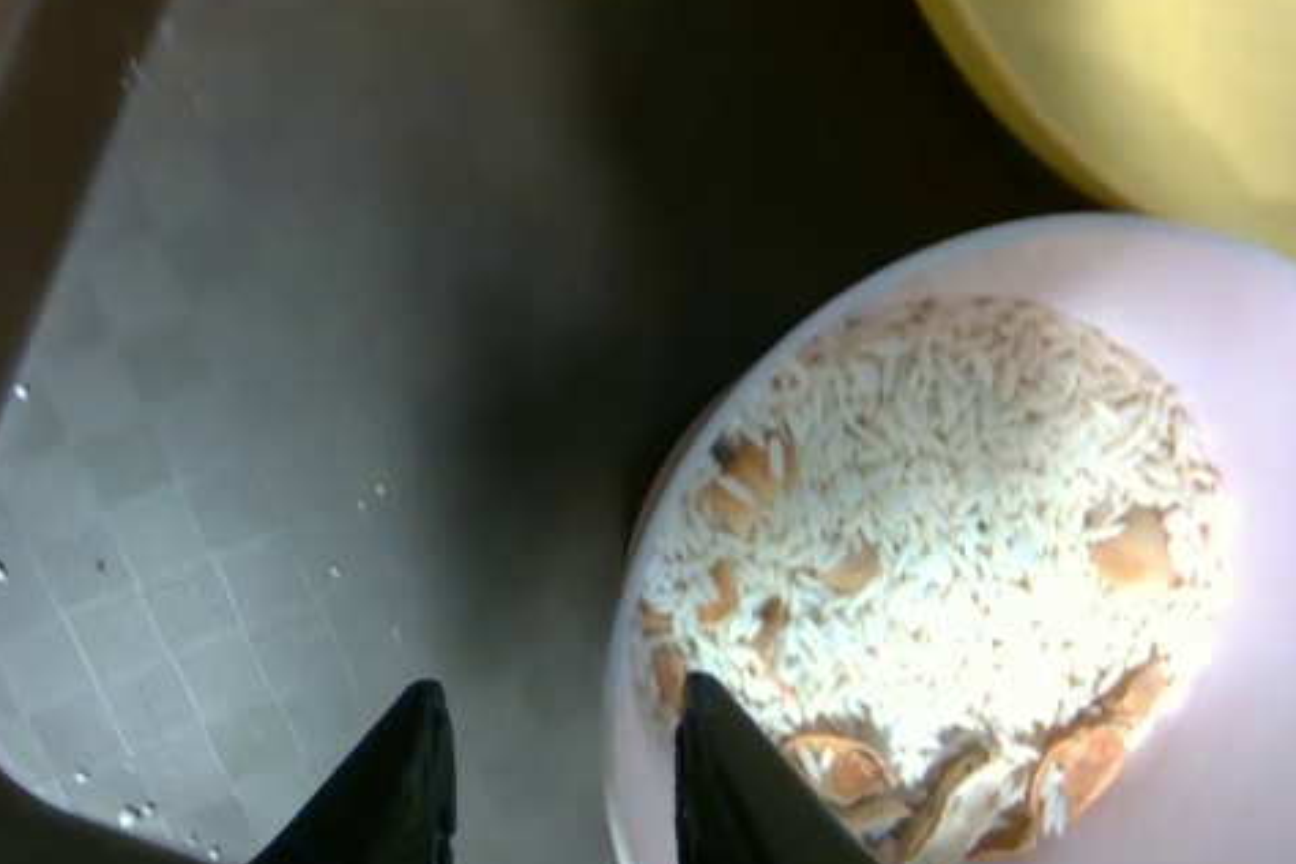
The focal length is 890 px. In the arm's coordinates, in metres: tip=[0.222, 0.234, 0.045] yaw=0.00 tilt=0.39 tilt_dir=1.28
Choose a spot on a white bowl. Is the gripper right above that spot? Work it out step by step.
White bowl: pixel (1256, 827)
Going straight down, the gripper lands at: (511, 624)
Error right in the picture: about 0.114 m
Error up in the picture: about -0.029 m
Picture right, in the arm's axes = (cos(yaw), sin(yaw)) = (cos(0.00), sin(0.00)) = (1.000, 0.000)
Picture up, in the arm's axes = (-sin(yaw), cos(yaw)) = (0.000, 1.000)
Move = error right * picture right + error up * picture up = 0.114 * (1.000, 0.000) + (-0.029) * (0.000, 1.000) = (0.114, -0.029) m
Goal = tip + move = (0.222, 0.234) + (0.114, -0.029) = (0.336, 0.205) m
Distance to move = sqrt(0.114^2 + (-0.029)^2) = 0.118 m
Lined up (within 0.02 m)? 0.118 >= 0.02, so no
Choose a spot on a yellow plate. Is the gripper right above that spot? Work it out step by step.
Yellow plate: pixel (1201, 69)
Going straight down, the gripper lands at: (511, 624)
Error right in the picture: about 0.116 m
Error up in the picture: about 0.093 m
Picture right, in the arm's axes = (cos(yaw), sin(yaw)) = (cos(0.00), sin(0.00)) = (1.000, 0.000)
Picture up, in the arm's axes = (-sin(yaw), cos(yaw)) = (0.000, 1.000)
Move = error right * picture right + error up * picture up = 0.116 * (1.000, 0.000) + 0.093 * (0.000, 1.000) = (0.116, 0.093) m
Goal = tip + move = (0.222, 0.234) + (0.116, 0.093) = (0.338, 0.327) m
Distance to move = sqrt(0.116^2 + 0.093^2) = 0.149 m
Lined up (within 0.02 m)? 0.149 >= 0.02, so no
